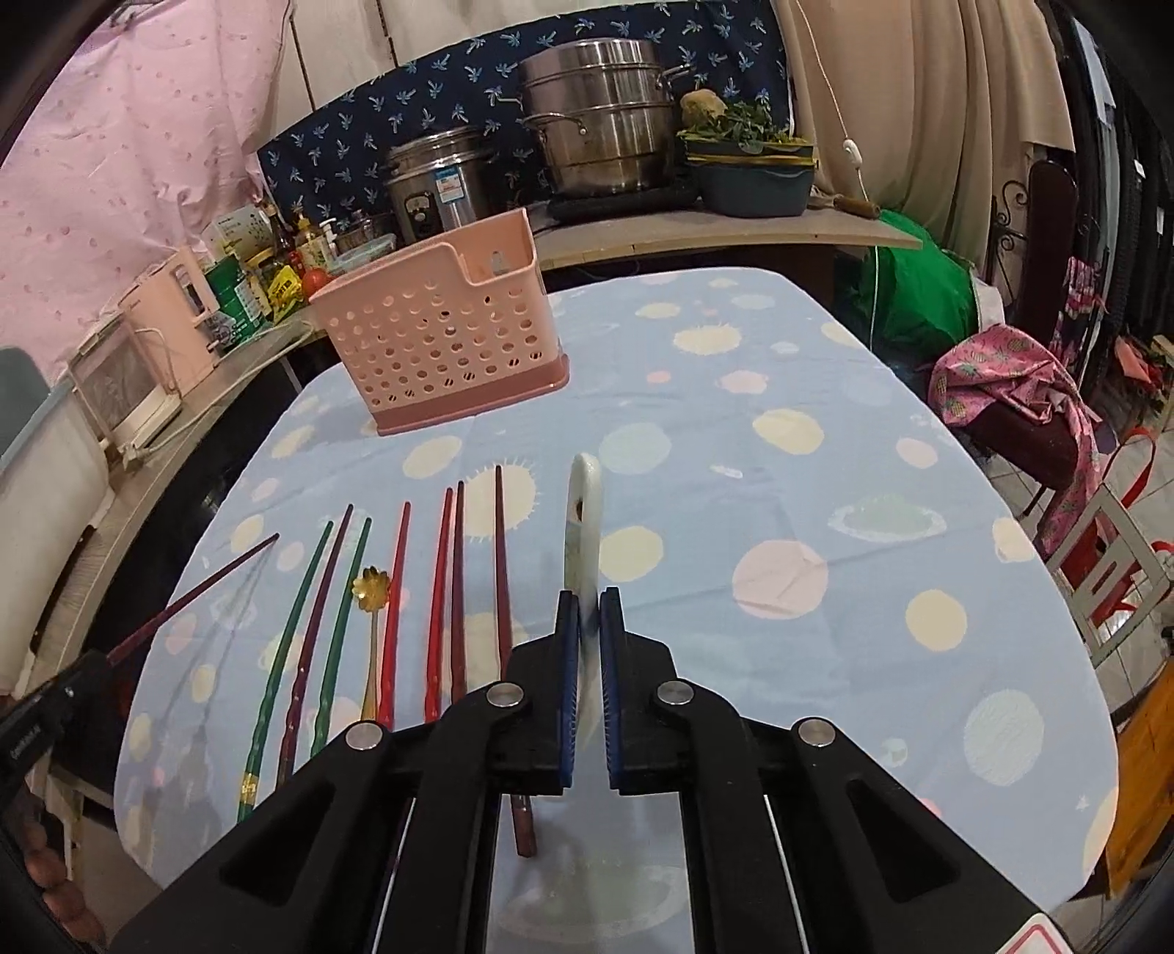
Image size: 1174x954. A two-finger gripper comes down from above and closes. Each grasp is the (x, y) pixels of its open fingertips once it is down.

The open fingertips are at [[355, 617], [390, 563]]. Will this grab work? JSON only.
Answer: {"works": true}

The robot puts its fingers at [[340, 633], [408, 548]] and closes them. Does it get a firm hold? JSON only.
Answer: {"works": true}

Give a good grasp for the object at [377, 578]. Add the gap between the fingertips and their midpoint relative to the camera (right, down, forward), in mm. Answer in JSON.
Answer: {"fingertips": [[359, 613], [386, 566]], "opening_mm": 37, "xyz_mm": [-134, 59, 253]}

